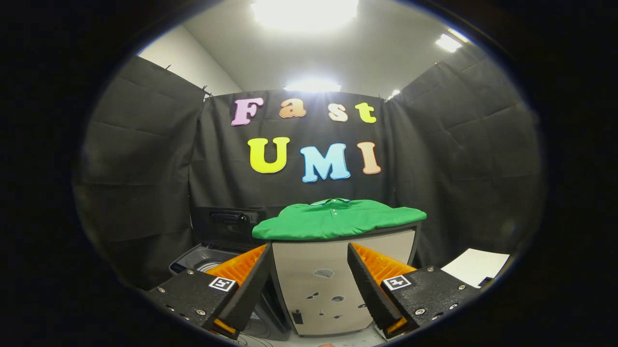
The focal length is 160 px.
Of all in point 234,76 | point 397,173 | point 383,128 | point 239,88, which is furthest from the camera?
point 239,88

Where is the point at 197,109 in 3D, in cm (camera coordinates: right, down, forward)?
(-105.2, -73.2, 100.7)

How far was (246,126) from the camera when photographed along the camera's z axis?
1.164 meters

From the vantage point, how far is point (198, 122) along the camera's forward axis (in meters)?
1.014

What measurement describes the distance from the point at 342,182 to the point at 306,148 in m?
0.410

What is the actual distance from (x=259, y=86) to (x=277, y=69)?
63.6 cm

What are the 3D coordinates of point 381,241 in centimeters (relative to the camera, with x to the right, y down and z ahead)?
(15.5, 16.2, 31.5)

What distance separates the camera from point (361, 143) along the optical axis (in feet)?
4.004

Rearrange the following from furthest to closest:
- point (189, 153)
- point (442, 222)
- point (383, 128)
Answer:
point (383, 128)
point (189, 153)
point (442, 222)

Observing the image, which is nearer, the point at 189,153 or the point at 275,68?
the point at 189,153

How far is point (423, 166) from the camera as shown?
3.016 feet

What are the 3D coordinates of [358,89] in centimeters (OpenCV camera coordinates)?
(96.5, -219.7, 275.4)

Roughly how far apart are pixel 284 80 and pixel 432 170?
9.969 ft

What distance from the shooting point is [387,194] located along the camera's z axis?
1158 millimetres

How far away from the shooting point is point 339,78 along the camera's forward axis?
244.1 cm

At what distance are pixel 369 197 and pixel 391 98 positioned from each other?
3.650ft

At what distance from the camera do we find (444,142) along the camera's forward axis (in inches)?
29.20

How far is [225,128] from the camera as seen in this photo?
1097 millimetres

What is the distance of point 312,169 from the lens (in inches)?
46.08

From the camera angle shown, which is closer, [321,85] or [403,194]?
[403,194]

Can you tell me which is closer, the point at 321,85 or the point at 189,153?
the point at 189,153

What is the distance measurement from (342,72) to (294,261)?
323.0 cm

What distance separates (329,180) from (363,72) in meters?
2.644
